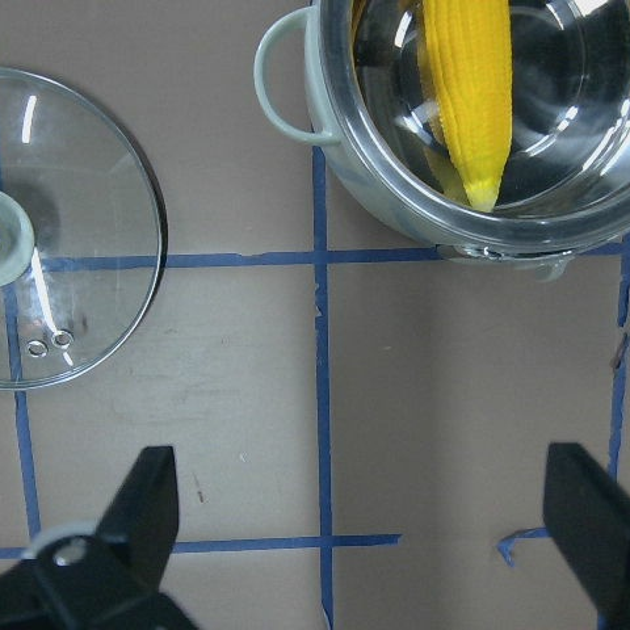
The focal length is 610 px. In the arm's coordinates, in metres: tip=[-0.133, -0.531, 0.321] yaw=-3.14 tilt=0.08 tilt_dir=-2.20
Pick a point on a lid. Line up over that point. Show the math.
Lid: at (25, 210)
Going straight down, the gripper lands at: (320, 304)
Gap right in the picture ≈ -0.221 m
Gap up in the picture ≈ 0.076 m
Picture right, in the arm's axes = (cos(yaw), sin(yaw)) = (cos(-3.14), sin(-3.14)) = (-1.000, -0.002)
Picture up, in the arm's axes = (-sin(yaw), cos(yaw)) = (0.002, -1.000)
Move = gap right × picture right + gap up × picture up = -0.221 × (-1.000, -0.002) + 0.076 × (0.002, -1.000) = (0.221, -0.076) m
New position = tip + move = (-0.133, -0.531) + (0.221, -0.076) = (0.088, -0.607) m
Length of the move = √(0.221² + (-0.076)²) = 0.234 m
Lined up before the move (within 0.02 m)? 0.234 ≥ 0.02, so no
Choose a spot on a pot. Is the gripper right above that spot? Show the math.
Pot: at (617, 99)
Going straight down, the gripper lands at: (320, 304)
Gap right in the picture ≈ 0.189 m
Gap up in the picture ≈ 0.138 m
Picture right, in the arm's axes = (cos(yaw), sin(yaw)) = (cos(-3.14), sin(-3.14)) = (-1.000, -0.002)
Picture up, in the arm's axes = (-sin(yaw), cos(yaw)) = (0.002, -1.000)
Move = gap right × picture right + gap up × picture up = 0.189 × (-1.000, -0.002) + 0.138 × (0.002, -1.000) = (-0.189, -0.138) m
New position = tip + move = (-0.133, -0.531) + (-0.189, -0.138) = (-0.322, -0.669) m
Length of the move = √((-0.189)² + (-0.138)²) = 0.234 m
Lined up (within 0.02 m)? 0.234 ≥ 0.02, so no
